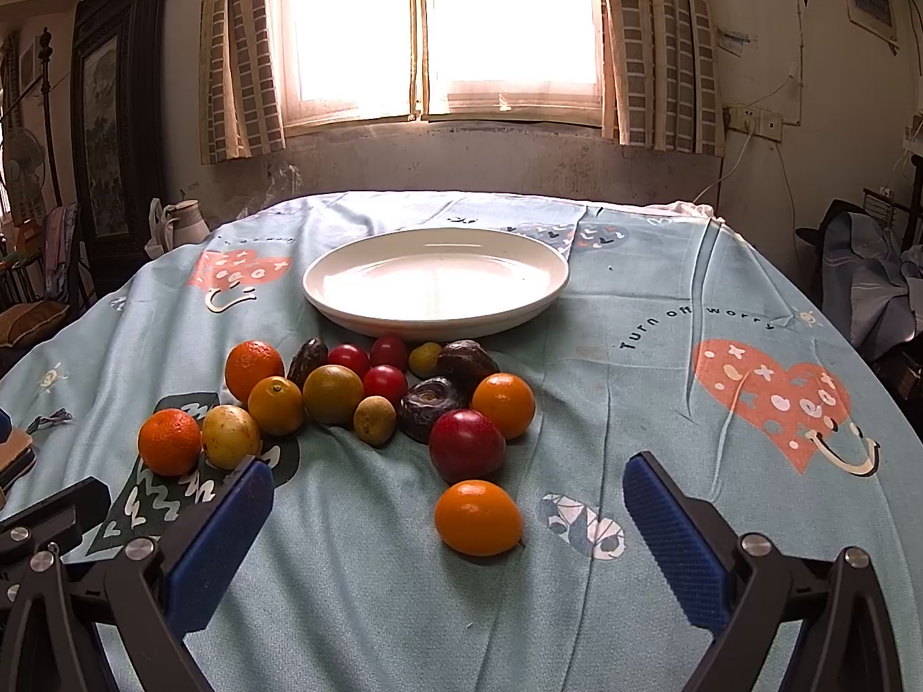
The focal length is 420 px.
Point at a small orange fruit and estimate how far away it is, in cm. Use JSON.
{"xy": [479, 518], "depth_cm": 17.0}
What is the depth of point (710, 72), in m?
0.75
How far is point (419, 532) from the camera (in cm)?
18.5
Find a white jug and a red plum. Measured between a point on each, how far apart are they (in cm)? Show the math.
White jug: at (187, 220), depth ≈ 99.5 cm
Red plum: at (467, 444), depth ≈ 20.5 cm
Offset across the image ≈ 85.0 cm
Depth offset = 99.5 - 20.5 = 79.0 cm
Total distance = √(offset across the image² + depth offset²) = √(85.0² + 79.0²) = 116.0 cm
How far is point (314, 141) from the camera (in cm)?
123.6
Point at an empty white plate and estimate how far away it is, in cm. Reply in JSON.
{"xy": [436, 279], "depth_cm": 44.1}
